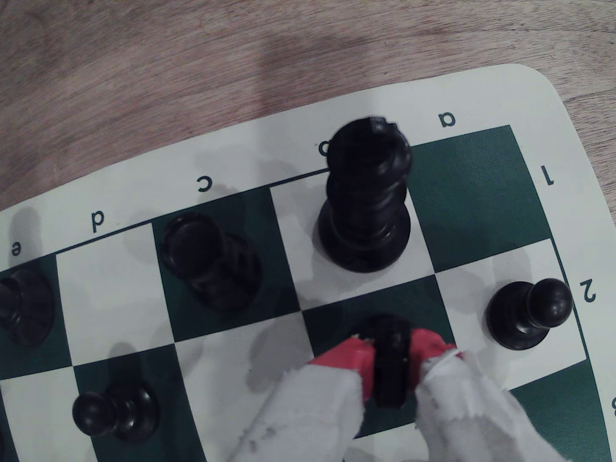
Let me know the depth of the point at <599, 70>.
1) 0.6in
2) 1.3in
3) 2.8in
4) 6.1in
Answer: 4)
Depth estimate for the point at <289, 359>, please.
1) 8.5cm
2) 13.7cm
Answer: 2)
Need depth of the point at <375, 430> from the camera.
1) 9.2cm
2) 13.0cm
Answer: 2)
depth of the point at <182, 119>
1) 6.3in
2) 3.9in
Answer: 1)
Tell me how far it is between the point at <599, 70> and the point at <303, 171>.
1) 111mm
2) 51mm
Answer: 1)
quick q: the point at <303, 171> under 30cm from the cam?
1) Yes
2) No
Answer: 1)
